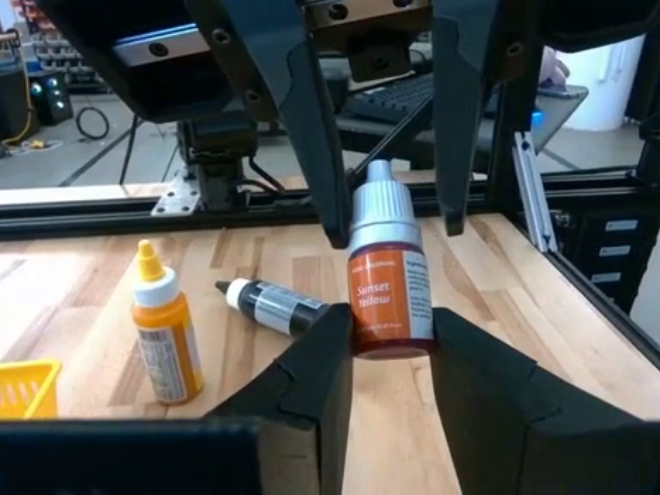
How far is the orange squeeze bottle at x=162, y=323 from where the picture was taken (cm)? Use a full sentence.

From the lens, the orange squeeze bottle at x=162, y=323 is about 28.7 centimetres away.

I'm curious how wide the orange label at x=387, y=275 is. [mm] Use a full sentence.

A gripper closing on the orange label at x=387, y=275 needs an opening of about 17 millimetres.

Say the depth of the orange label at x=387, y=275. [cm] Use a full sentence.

Looking through the camera, the orange label at x=387, y=275 is about 9.7 centimetres away.

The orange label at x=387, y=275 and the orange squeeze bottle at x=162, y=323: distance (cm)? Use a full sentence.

The segment joining the orange label at x=387, y=275 and the orange squeeze bottle at x=162, y=323 has a length of 23.1 centimetres.

